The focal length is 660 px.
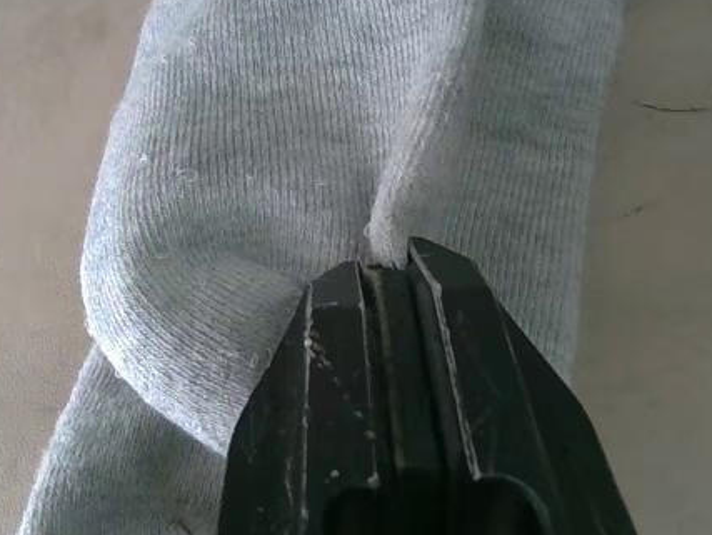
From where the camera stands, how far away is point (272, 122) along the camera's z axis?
0.110 meters

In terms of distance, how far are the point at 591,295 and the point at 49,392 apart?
9.8cm

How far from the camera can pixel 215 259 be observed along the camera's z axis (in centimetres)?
9.7

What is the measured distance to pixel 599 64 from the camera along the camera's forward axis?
11.9 centimetres

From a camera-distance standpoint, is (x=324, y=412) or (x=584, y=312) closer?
(x=324, y=412)

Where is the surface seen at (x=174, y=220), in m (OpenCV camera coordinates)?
(-0.027, -0.007, 0.097)

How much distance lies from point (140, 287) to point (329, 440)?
0.145ft

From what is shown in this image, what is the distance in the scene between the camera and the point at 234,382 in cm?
8.7

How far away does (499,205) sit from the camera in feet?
0.351

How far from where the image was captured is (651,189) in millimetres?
114

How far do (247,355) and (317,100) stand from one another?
0.159ft

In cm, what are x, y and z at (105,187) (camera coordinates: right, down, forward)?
(-4.2, -1.3, 10.7)

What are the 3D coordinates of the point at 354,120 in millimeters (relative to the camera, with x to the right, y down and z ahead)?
(0, -25, 110)

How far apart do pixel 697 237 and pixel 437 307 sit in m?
0.062

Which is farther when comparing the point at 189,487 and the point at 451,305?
the point at 189,487

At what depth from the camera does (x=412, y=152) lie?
0.332 feet

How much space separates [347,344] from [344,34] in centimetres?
6.8

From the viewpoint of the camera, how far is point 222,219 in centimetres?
10.1

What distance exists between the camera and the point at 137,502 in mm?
93

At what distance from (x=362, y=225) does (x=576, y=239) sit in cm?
3.5

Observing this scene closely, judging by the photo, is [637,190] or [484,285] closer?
[484,285]
